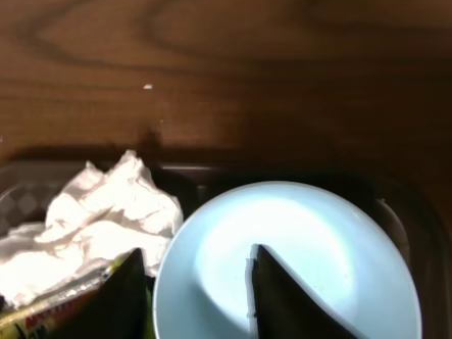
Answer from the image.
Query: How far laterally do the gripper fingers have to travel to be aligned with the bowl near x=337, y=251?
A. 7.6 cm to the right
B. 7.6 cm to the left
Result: A.
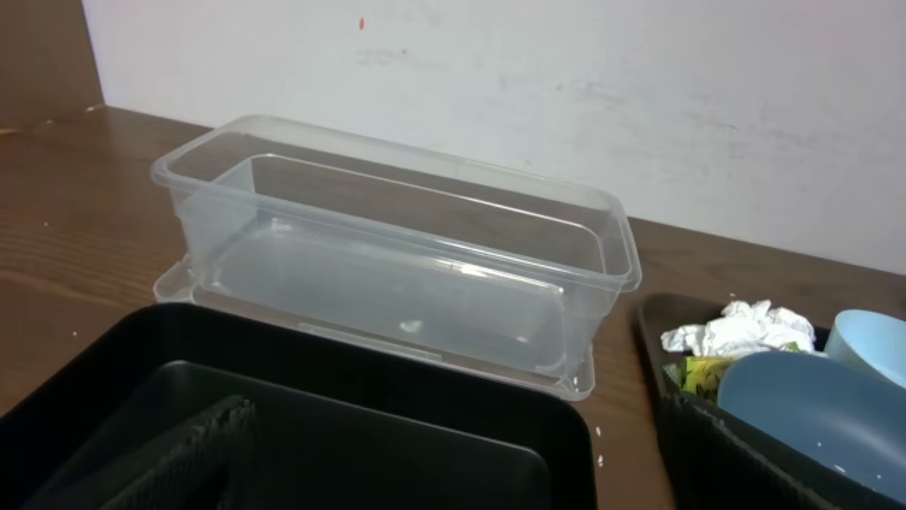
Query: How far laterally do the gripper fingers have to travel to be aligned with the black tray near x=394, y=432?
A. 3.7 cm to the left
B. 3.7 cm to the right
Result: A.
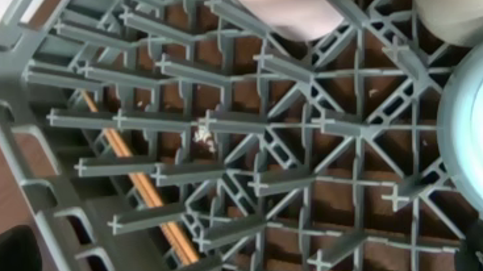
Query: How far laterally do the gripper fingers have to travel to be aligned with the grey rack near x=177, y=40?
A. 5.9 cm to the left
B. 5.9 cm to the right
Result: A.
